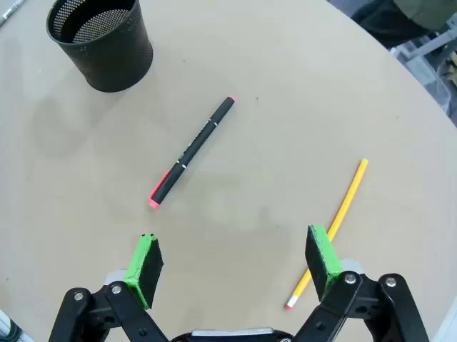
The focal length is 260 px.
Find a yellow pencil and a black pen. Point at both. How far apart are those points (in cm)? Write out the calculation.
Yellow pencil: pixel (343, 209), depth ~ 25.7 cm
Black pen: pixel (170, 177), depth ~ 23.6 cm
Gap in the image plane ~ 17.9 cm
Depth gap = 25.7 - 23.6 = 2.1 cm
Distance = sqrt(gap in the image plane**2 + depth gap**2) = sqrt(17.9**2 + 2.1**2) = 18.0 cm
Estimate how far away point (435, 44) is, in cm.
99.0
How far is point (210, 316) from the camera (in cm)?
23.5
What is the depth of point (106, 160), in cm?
23.5
